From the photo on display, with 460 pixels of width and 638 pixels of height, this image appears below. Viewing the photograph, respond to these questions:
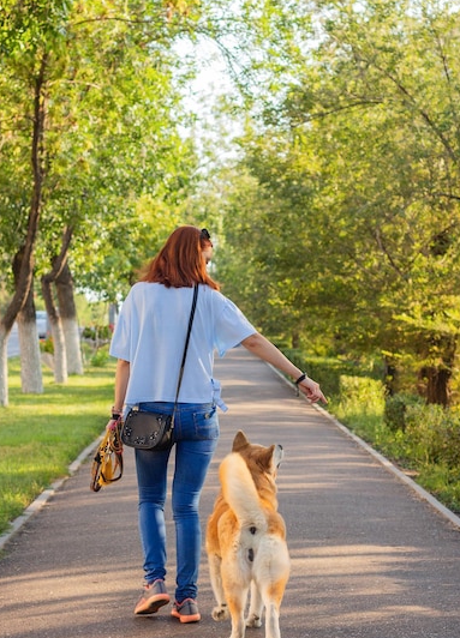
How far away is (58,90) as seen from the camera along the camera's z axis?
18834 mm

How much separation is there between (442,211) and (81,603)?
1720 centimetres

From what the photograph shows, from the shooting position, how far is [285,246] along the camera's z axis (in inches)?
1101

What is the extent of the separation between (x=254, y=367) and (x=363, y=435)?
30182 mm

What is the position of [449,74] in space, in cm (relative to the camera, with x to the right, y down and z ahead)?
(353, -393, 1913)

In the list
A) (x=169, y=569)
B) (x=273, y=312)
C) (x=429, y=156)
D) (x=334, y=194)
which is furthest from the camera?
(x=273, y=312)

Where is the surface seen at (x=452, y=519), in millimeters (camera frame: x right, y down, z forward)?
(1917, 1736, 10199)

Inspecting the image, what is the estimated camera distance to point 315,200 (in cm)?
2722

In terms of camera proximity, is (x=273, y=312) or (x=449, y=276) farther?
(x=273, y=312)

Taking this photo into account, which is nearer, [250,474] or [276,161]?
[250,474]

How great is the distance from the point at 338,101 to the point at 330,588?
51.3 feet

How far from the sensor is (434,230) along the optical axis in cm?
2398

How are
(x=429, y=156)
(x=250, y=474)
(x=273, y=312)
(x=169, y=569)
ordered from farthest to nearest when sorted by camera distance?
1. (x=273, y=312)
2. (x=429, y=156)
3. (x=169, y=569)
4. (x=250, y=474)

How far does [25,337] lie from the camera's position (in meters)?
26.1

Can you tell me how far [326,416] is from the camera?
78.2 feet

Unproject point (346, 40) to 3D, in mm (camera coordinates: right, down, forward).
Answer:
(1965, -4709, 20100)

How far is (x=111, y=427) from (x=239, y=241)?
33867 millimetres

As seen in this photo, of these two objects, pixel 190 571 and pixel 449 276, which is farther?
pixel 449 276

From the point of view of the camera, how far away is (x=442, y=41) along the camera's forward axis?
63.2ft

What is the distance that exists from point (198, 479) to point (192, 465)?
0.30 ft

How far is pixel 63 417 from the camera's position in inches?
812

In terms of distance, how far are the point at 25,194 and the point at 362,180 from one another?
6.72 meters

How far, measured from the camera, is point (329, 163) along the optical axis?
85.5 ft
